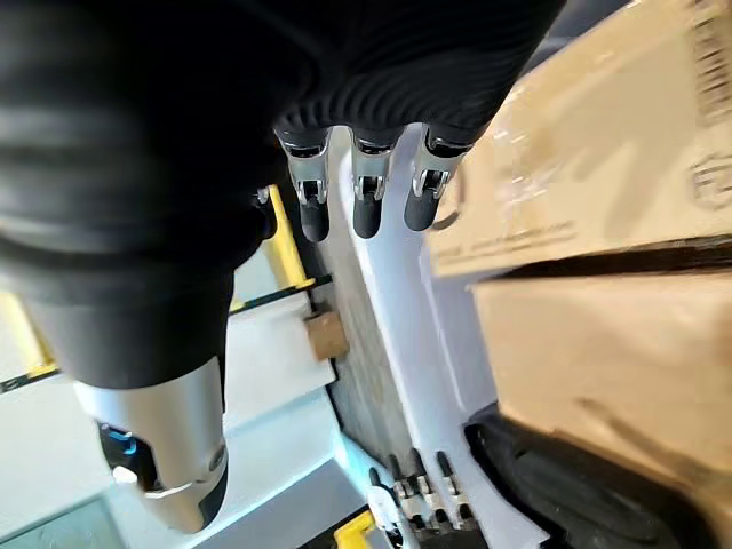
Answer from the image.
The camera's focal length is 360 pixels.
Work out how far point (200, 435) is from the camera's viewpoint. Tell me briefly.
It's 84 millimeters away.
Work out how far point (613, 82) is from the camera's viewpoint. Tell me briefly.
Around 223 millimeters.
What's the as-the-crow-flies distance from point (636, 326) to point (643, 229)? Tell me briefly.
roughly 94 millimeters
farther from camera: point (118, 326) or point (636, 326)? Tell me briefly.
Point (636, 326) lies farther out.
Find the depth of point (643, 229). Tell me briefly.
232 millimeters or so.
